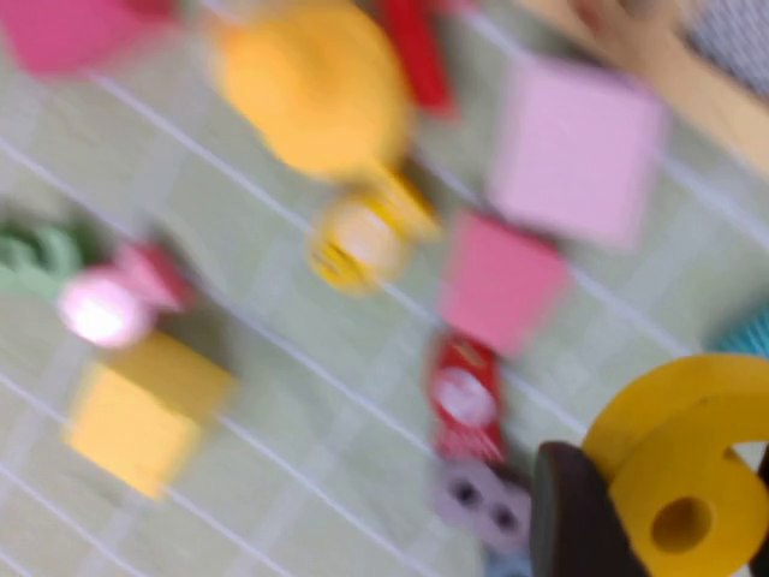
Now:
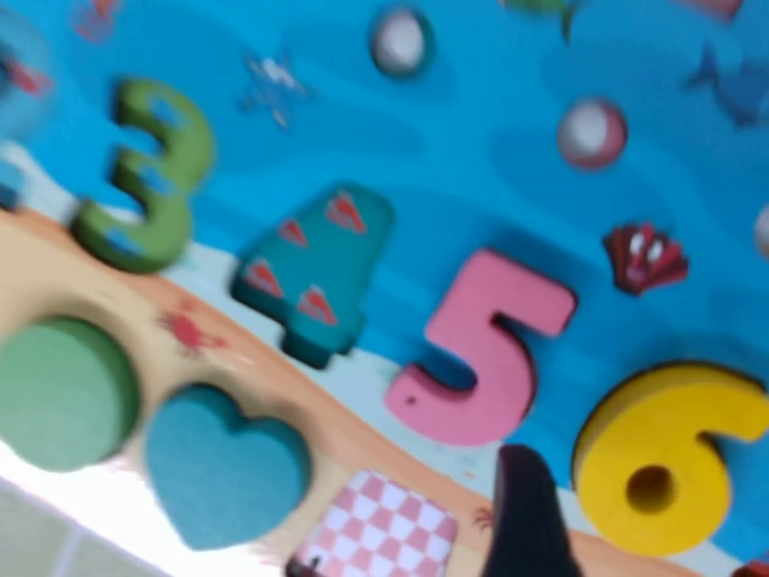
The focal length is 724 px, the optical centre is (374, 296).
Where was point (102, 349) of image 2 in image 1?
out of view
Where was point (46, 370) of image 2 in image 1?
out of view
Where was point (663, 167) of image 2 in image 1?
out of view
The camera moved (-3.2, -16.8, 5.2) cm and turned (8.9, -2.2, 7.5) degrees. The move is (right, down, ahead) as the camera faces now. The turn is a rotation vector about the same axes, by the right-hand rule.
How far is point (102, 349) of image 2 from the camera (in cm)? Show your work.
Same point in image 1: out of view, so can't triangulate
Estimated depth ≈ 19.4 cm
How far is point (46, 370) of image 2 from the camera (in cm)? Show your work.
Same point in image 1: out of view, so can't triangulate
Estimated depth ≈ 19.8 cm
